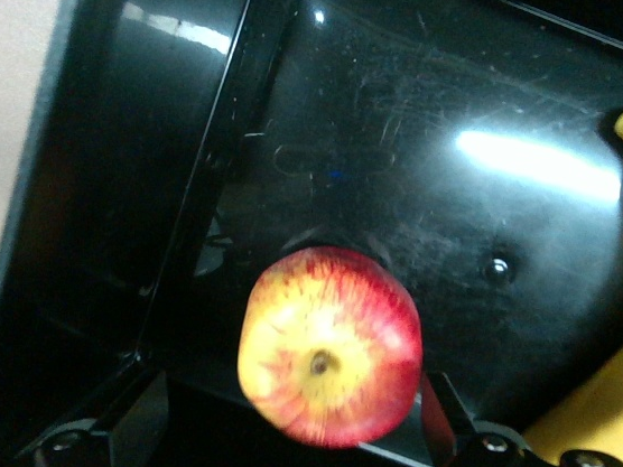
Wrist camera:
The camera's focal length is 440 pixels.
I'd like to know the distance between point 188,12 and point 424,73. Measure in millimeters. 101 mm
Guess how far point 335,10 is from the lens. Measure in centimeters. 18.9 cm
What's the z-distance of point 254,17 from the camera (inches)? 7.6 in
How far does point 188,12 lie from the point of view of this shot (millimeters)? 148 mm
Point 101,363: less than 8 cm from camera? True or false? false
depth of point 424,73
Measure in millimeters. 190 mm
